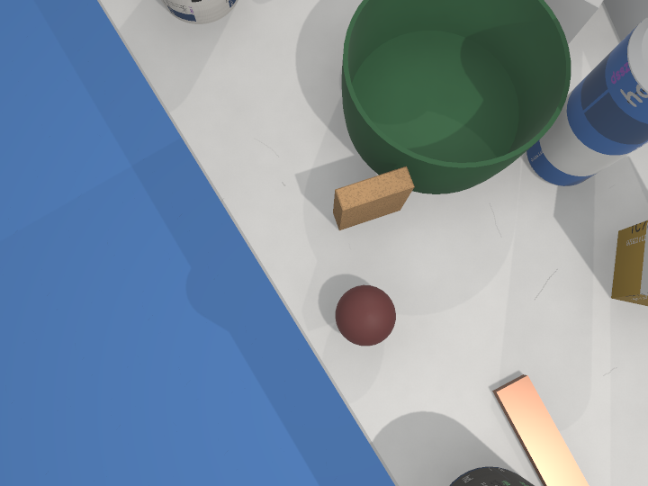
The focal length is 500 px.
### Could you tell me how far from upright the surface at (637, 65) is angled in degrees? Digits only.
45

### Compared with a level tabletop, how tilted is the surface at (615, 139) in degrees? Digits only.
90

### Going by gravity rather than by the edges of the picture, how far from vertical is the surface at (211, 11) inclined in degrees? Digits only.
4

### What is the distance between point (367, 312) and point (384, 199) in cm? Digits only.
7.1

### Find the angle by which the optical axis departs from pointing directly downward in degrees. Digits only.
11

